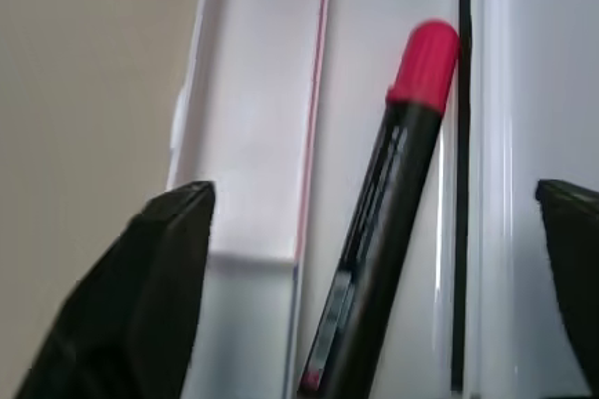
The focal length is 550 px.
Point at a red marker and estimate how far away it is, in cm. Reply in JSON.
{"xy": [342, 359], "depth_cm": 13.9}
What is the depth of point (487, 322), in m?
0.148
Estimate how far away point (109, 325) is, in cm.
7.5
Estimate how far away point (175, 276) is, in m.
0.095
